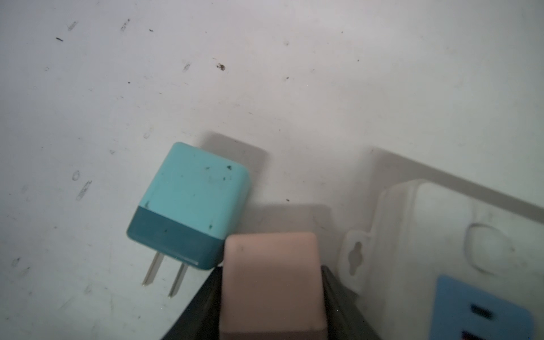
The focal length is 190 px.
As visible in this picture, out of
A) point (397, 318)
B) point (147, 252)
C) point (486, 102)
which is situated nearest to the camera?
point (397, 318)

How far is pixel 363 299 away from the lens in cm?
8.7

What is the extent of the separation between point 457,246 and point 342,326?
2.08 inches

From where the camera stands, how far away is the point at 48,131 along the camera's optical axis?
0.393ft

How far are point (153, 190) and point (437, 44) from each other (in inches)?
7.81

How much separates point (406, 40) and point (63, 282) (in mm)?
250

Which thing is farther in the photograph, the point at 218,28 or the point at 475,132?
the point at 218,28

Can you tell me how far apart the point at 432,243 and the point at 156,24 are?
0.677 feet

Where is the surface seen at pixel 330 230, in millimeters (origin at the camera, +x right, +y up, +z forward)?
(32, -32, 103)

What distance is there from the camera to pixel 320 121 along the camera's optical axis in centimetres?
12.0

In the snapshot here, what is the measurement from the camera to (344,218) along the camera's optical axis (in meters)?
0.105

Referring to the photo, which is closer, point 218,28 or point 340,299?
point 340,299

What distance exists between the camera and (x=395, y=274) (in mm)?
72

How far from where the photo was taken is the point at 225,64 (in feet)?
0.432

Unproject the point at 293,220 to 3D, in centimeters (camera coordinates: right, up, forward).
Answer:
(1.2, -2.7, 10.5)

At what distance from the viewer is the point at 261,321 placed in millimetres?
70

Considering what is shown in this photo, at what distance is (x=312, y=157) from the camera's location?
0.374 ft
